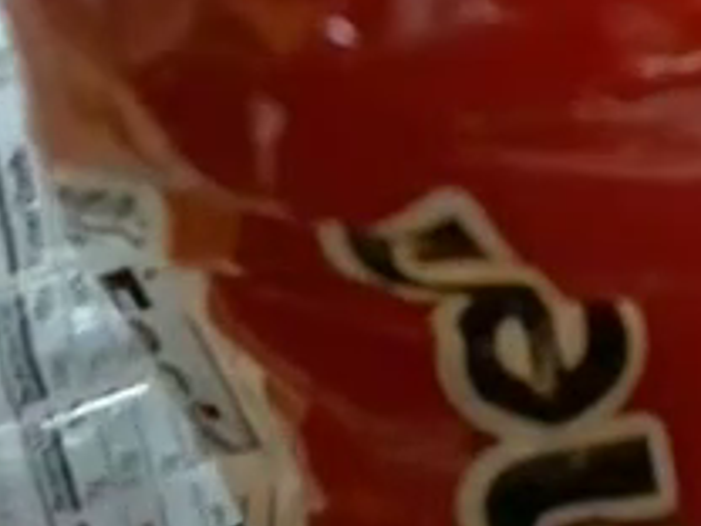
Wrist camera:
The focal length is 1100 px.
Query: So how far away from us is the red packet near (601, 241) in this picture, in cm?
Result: 4.9
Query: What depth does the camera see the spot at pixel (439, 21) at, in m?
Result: 0.048
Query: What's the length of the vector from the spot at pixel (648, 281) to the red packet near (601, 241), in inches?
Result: 0.1
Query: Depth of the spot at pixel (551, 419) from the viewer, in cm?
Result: 5.3
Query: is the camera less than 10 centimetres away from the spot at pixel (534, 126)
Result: yep
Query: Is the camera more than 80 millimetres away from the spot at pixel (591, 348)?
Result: nope
